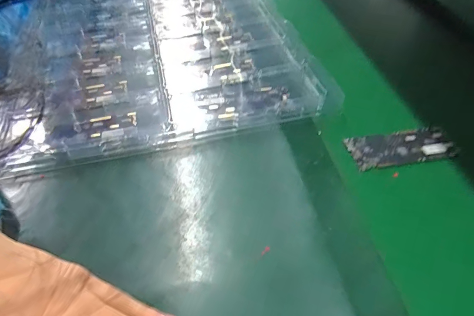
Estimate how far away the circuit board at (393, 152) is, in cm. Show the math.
Edges: (350, 155), (453, 142)
Actual span ≈ 11.6 cm
Apparent span = sqrt((453 - 350)^2 + (155 - 142)^2) = 104 px
Focal length ≈ 330 px
Distance = focal length * actual span / apparent span = 330 * 11.6 / 104 = 36.8 cm
